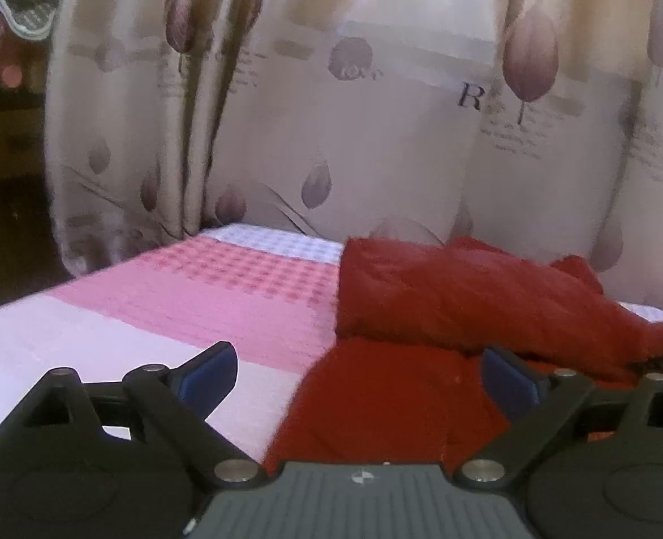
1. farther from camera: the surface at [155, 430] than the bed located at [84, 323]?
no
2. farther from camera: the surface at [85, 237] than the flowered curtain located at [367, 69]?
yes
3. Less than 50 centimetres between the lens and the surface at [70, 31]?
no
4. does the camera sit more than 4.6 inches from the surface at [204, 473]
no
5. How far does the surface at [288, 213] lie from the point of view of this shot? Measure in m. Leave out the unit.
0.791
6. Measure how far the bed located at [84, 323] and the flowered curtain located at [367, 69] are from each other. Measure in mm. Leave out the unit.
587
